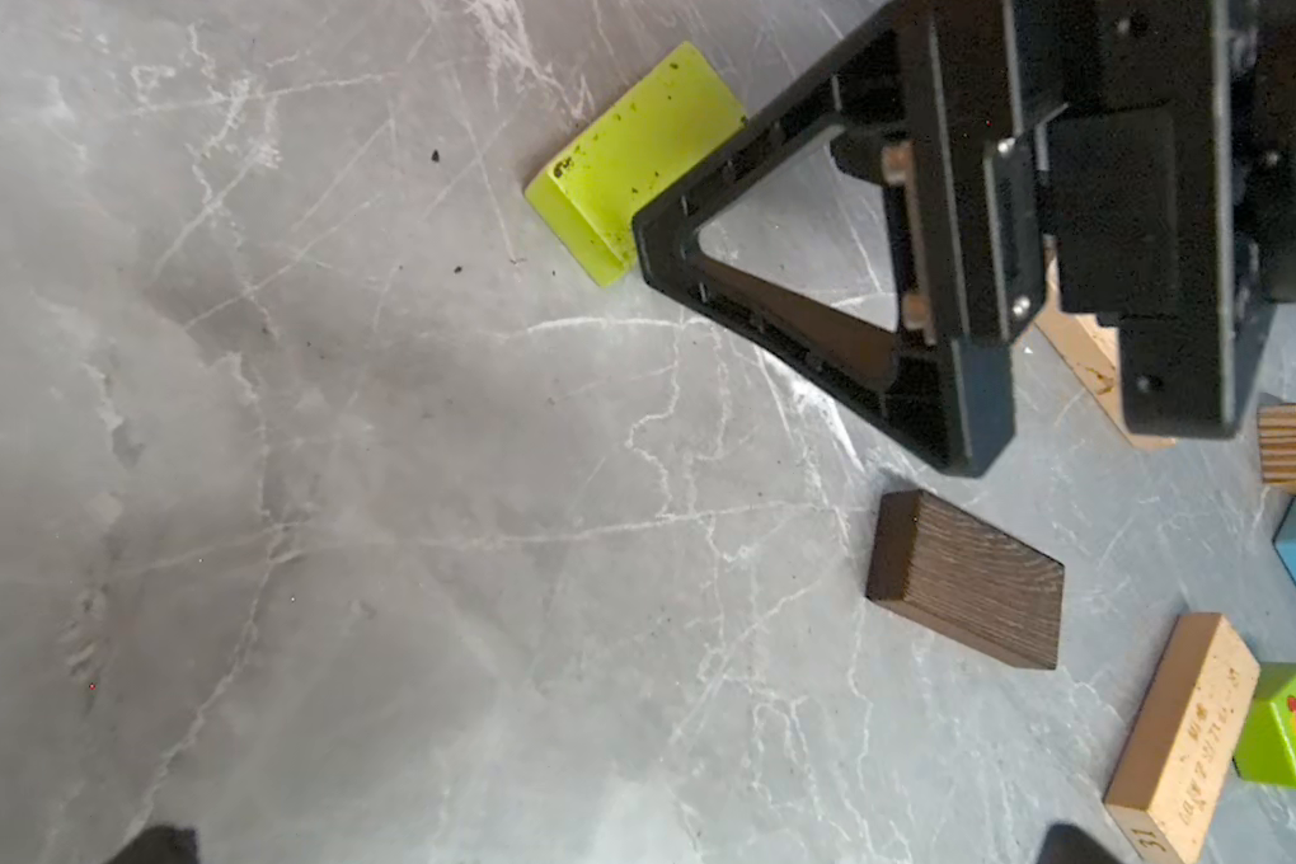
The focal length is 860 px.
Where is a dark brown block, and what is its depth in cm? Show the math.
Position in the image: (956, 574)
Endpoints: (944, 634), (995, 529)
Span in pixels = √((995 − 944)² + (634 − 529)²) = 117 px
Real span ≈ 3.2 cm
Depth = focal length × real span / span in pixels = 860 × 3.2 / 117 = 23.5 cm
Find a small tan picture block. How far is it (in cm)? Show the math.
Position in the image: (1175, 755)
Endpoints: (1135, 721), (1231, 754)
Span in pixels = √((1231 − 1135)² + (754 − 721)²) = 102 px
Real span ≈ 3.1 cm
Depth = focal length × real span / span in pixels = 860 × 3.1 / 102 = 26.1 cm
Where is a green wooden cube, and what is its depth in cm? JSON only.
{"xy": [1286, 738], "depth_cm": 27.9}
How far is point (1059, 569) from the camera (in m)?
0.251
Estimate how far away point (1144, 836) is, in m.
0.257
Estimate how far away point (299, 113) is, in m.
0.191
